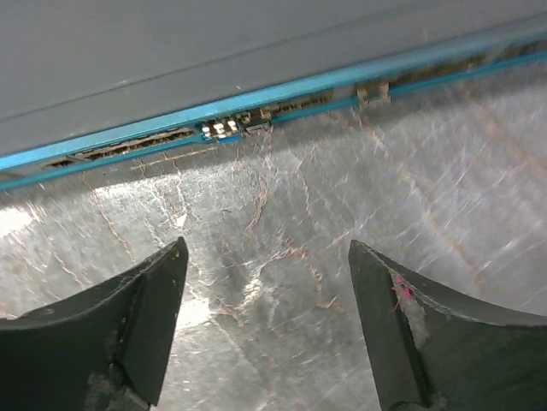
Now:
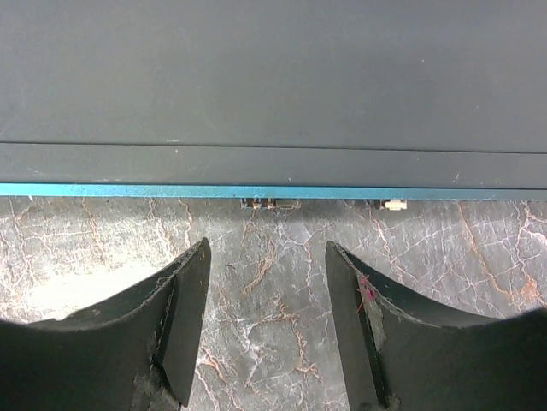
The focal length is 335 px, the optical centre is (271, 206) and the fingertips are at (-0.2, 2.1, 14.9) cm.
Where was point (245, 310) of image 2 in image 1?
[250, 252]
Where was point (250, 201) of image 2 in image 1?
[213, 126]
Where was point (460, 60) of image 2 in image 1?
out of view
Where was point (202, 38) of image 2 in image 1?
out of view
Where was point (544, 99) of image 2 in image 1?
out of view
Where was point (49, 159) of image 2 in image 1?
[25, 128]
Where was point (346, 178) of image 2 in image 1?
[298, 70]
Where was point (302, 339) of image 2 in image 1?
[317, 272]
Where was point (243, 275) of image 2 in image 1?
[240, 217]
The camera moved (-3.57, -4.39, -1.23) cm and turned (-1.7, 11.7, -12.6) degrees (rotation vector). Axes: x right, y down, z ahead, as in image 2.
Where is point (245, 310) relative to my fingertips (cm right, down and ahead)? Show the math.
Match in image 1: (250, 252)
Lens distortion: small
With the camera's turn undone = (250, 252) rotated by (1.7, -11.7, 12.6) degrees = (171, 230)
Disparity in y = 230 - 310 = -80 px
Pixels from centre = 230 - 206 = 24 px
Depth = (focal length * move down - pixels from centre * move ahead) / disparity = (335 * (-4.39) - 24 * (-1.23)) / (-80) = (-1470.65 - (-29.52)) / (-80) = -1441.13 / (-80) = 18.0 cm
Right of the camera = (x - centre x) * depth / focal length = (245 - 271) * 18.0 / 335 = -1.4 cm
Down from the camera = (y - centre y) * depth / focal length = (310 - 206) * 18.0 / 335 = 5.6 cm
Offset = (right, down, depth) - fingertips = (-1.4, 5.6, 18.0) - (-0.2, 2.1, 14.9) = (-1.2, 3.5, 3.1) cm
Between the fingers? no
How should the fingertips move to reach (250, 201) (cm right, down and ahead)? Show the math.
Match in image 1: (213, 126)
Lens distortion: small
With the camera's turn undone = (213, 126) rotated by (1.7, -11.7, 12.6) degrees = (160, 92)
Disparity in y = 92 - 201 = -109 px
Pixels from centre = 92 - 206 = -114 px
Depth = (focal length * move down - pixels from centre * move ahead) / disparity = (335 * (-4.39) - (-114) * (-1.23)) / (-109) = (-1470.65 - 140.22) / (-109) = -1610.87 / (-109) = 14.8 cm
Right of the camera = (x - centre x) * depth / focal length = (250 - 271) * 14.8 / 335 = -0.9 cm
Down from the camera = (y - centre y) * depth / focal length = (201 - 206) * 14.8 / 335 = -0.2 cm
Offset = (right, down, depth) - fingertips = (-0.9, -0.2, 14.8) - (-0.2, 2.1, 14.9) = (-0.7, -2.3, -0.1) cm
Between the fingers? no
